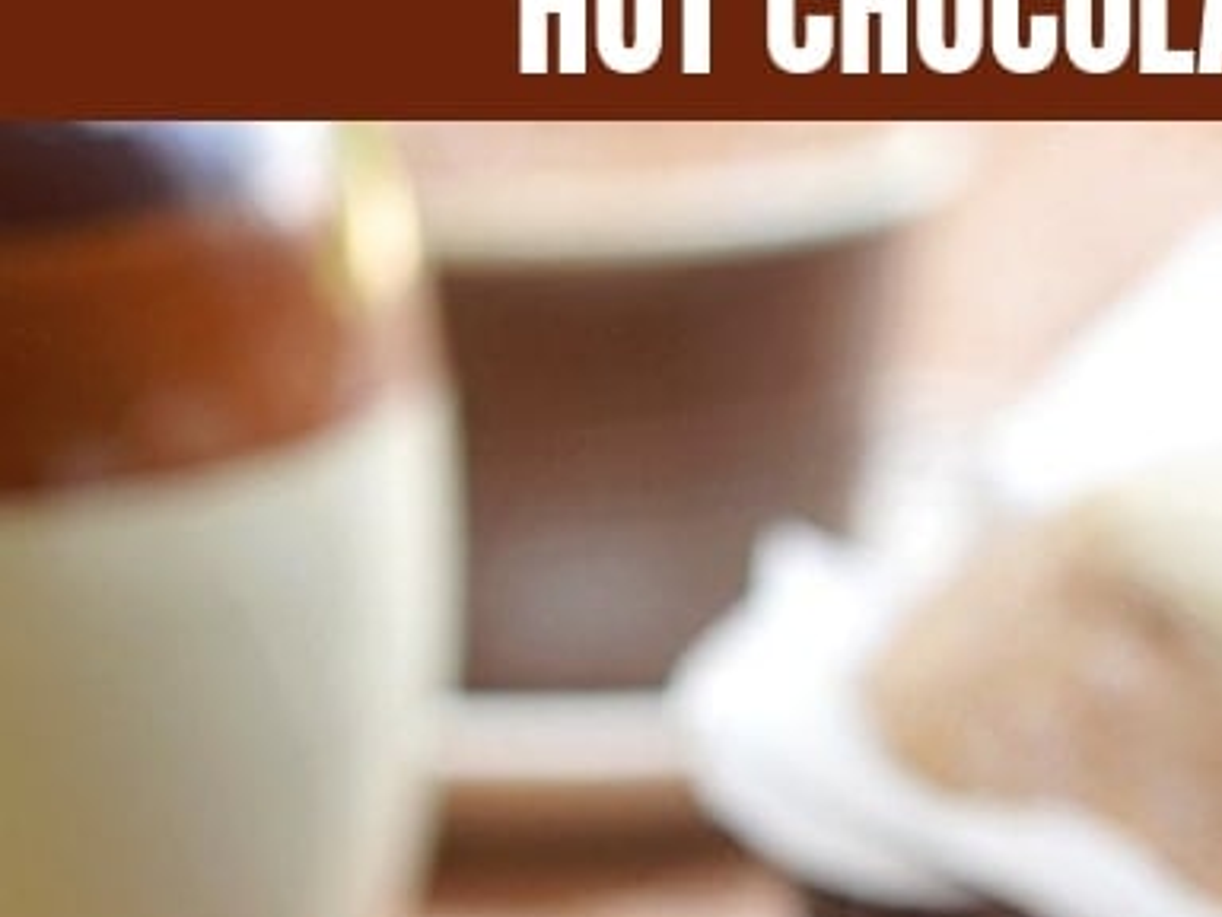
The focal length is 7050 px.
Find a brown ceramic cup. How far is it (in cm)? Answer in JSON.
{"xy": [657, 364], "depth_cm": 89.5}
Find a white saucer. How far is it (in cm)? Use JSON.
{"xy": [564, 768], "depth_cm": 86.4}
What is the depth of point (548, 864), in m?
0.872
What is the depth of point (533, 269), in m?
0.887
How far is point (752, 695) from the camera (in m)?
0.710
